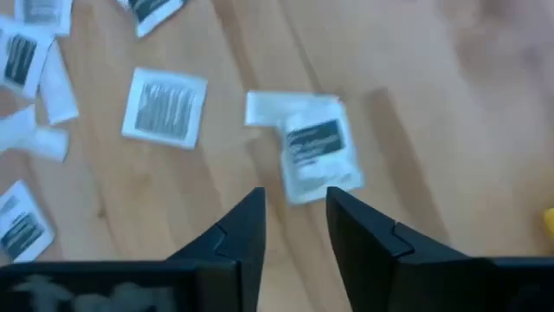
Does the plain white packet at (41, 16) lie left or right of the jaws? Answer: Left.
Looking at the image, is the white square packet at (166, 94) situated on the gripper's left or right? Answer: Left.
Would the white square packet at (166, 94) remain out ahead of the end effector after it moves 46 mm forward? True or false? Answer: True.
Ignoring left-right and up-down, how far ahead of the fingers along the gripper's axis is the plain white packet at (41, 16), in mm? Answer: 143 mm.
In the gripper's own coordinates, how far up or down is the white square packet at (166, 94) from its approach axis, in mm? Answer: Up 25 mm.
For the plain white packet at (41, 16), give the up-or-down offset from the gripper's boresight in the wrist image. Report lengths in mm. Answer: Up 79 mm.
